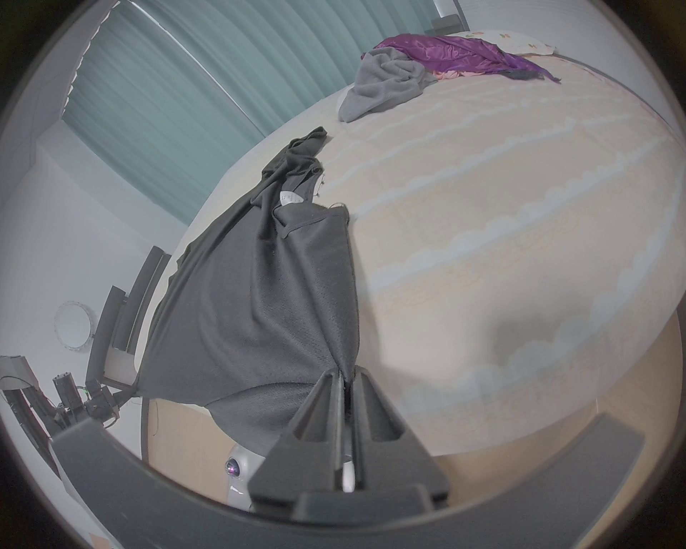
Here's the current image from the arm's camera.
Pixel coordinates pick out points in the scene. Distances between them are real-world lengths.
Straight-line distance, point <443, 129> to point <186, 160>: 2.202 m.
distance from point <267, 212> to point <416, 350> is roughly 0.224 m
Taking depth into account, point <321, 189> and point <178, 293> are 0.354 m apart.
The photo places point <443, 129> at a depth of 0.169 m.
